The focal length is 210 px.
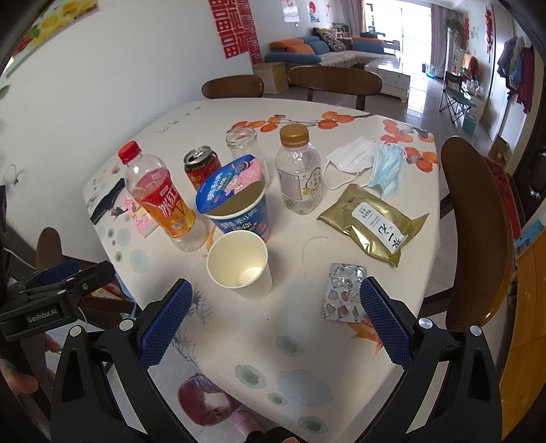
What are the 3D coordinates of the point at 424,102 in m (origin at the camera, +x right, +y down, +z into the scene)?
(2.401, -1.944, 2.314)

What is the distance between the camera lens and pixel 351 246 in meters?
0.31

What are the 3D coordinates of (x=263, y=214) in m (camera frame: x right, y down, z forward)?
(-0.017, -0.010, 0.283)

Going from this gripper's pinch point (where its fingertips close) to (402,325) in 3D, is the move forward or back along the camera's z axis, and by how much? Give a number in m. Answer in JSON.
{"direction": "back", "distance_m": 0.062}

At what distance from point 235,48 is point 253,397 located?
5.997ft

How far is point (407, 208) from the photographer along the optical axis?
32.8 centimetres

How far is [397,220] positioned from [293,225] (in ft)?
0.58

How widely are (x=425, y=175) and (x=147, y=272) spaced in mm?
610

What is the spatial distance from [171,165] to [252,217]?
435 millimetres

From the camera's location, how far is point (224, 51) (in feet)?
3.58

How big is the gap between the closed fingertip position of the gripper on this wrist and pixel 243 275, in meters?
0.19

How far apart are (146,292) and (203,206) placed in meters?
0.21

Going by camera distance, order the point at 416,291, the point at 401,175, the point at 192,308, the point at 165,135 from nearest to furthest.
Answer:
1. the point at 416,291
2. the point at 192,308
3. the point at 401,175
4. the point at 165,135

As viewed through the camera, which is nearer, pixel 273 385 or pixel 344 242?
pixel 273 385

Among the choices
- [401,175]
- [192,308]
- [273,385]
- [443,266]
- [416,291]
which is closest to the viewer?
[273,385]

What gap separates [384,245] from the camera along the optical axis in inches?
11.14

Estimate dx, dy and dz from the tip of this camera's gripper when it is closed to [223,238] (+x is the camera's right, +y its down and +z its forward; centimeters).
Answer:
(-6.5, -1.7, 12.0)

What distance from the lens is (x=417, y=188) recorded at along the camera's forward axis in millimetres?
351

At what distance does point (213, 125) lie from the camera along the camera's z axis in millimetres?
666

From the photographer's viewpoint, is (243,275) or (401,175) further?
(401,175)

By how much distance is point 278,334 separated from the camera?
0.25m

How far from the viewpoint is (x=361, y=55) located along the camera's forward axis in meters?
3.00

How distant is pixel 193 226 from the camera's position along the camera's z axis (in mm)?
324

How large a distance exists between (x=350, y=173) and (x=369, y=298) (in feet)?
1.15

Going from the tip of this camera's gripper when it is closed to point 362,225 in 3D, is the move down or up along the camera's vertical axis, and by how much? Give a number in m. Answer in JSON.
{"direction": "up", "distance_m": 0.032}

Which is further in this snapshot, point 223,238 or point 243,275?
point 243,275

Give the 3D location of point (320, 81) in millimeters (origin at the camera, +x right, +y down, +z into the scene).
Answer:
(209, -663, 805)
